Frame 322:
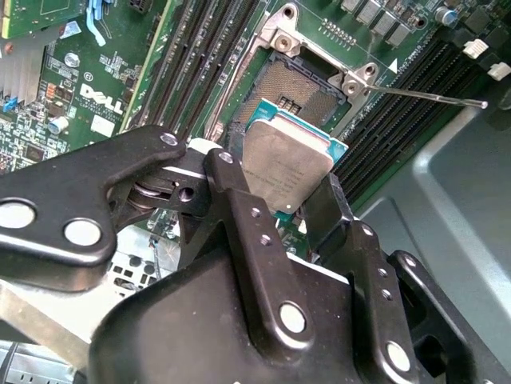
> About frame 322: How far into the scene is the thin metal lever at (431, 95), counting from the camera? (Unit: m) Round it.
Approx. 0.14 m.
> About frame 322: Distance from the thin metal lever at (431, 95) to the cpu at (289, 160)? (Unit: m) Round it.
Approx. 0.07 m.
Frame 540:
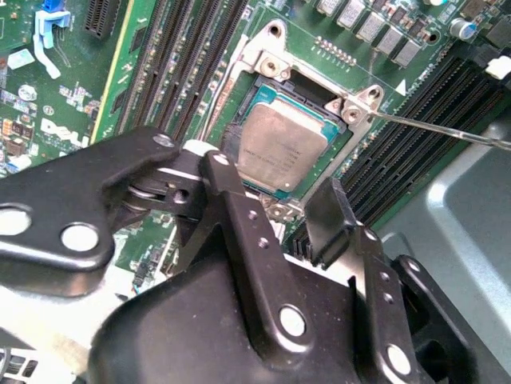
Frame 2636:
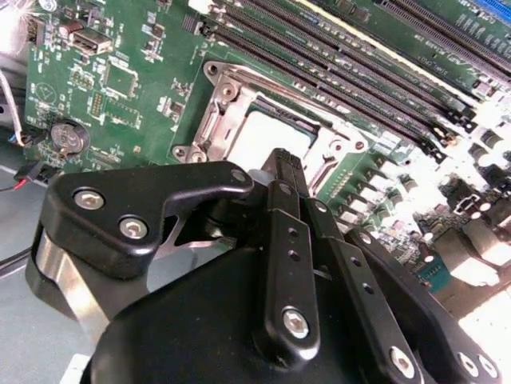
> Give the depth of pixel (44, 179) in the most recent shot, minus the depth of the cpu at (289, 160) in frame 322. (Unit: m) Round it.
0.07 m.
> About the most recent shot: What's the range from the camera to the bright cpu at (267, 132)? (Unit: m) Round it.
Approx. 0.18 m.
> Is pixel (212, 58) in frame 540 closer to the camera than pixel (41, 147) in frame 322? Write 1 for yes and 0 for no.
1
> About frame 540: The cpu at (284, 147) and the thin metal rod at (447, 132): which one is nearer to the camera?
The thin metal rod.
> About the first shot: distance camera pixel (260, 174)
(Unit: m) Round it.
Approx. 0.15 m.
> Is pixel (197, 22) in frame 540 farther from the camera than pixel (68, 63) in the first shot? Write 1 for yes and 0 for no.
0
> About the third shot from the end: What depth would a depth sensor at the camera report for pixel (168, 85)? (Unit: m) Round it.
Approx. 0.18 m.
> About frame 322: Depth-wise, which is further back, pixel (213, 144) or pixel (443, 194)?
Pixel (443, 194).
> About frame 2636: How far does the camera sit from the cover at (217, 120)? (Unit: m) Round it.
Approx. 0.18 m.
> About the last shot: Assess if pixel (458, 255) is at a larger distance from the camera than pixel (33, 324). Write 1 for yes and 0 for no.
1
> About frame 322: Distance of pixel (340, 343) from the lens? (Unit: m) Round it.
Approx. 0.07 m.
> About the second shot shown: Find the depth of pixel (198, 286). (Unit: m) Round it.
Approx. 0.07 m.
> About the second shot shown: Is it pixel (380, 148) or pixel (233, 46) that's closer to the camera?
Pixel (233, 46).
